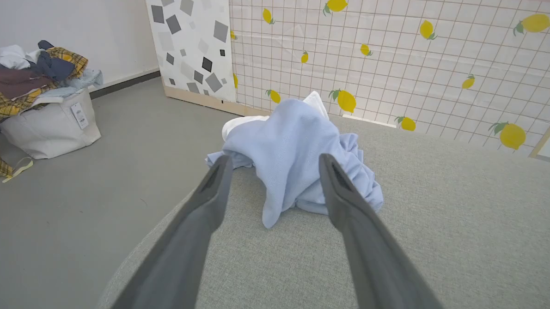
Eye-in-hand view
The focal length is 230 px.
> What distance separates the garment seen at (295, 154) from the surface at (70, 111)? (Unit: inches)
45.6 in
> Distance from the surface at (63, 200) to the surface at (469, 148)? (Unit: inches)
48.4 in
> Can you see whether the surface at (492, 38) or the surface at (469, 148) is farther from the camera?
The surface at (492, 38)
